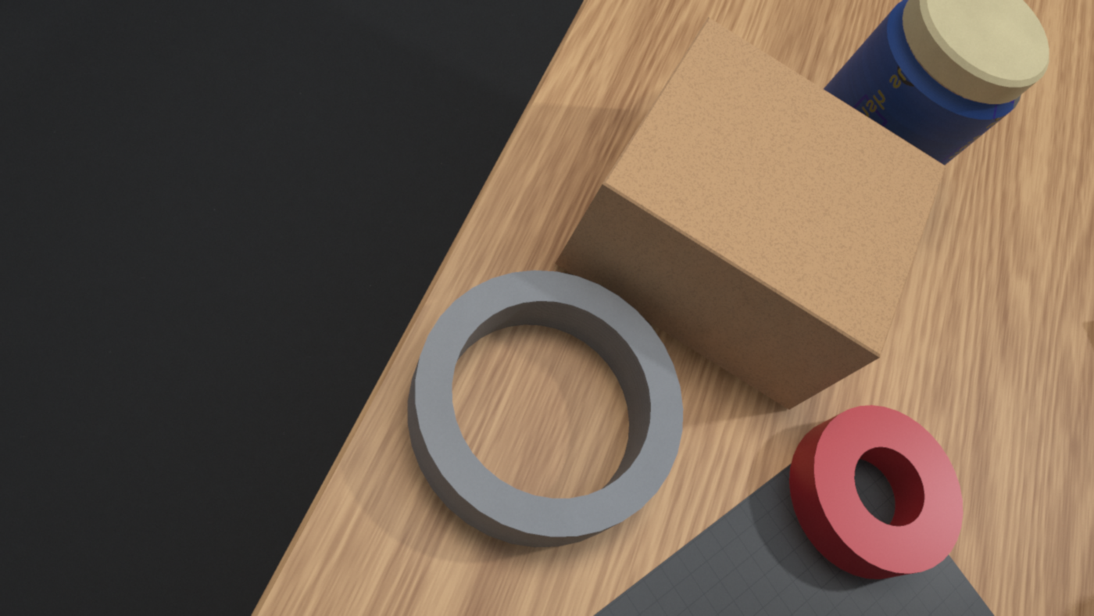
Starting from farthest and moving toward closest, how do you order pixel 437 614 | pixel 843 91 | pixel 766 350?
pixel 843 91 → pixel 766 350 → pixel 437 614

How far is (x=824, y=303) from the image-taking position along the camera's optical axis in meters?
0.304

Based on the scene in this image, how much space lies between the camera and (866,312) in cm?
30.8

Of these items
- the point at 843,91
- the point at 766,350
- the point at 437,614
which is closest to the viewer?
the point at 437,614

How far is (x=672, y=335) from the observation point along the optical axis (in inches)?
14.04

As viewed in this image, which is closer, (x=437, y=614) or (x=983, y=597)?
(x=437, y=614)

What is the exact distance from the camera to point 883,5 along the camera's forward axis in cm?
48.8

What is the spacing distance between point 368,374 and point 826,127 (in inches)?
31.71

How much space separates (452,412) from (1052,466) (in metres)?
0.283

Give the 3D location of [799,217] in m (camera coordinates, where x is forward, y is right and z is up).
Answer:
(0.318, 0.096, 0.034)

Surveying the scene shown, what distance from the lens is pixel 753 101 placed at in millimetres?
337

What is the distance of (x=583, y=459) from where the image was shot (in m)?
0.325

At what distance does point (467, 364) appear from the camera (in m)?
0.329

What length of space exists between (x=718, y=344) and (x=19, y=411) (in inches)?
35.00

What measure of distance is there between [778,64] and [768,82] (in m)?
0.012

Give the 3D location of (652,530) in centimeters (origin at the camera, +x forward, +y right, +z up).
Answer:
(32.1, 4.1, -8.6)

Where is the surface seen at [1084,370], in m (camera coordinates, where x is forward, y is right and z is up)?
(0.413, 0.266, -0.031)

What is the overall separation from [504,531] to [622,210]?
12.3 centimetres

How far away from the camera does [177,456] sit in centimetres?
95.6

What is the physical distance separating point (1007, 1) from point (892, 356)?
0.161 meters

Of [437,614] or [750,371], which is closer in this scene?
[437,614]

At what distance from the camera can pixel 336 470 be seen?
299 mm

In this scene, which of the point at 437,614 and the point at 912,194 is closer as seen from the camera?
the point at 437,614
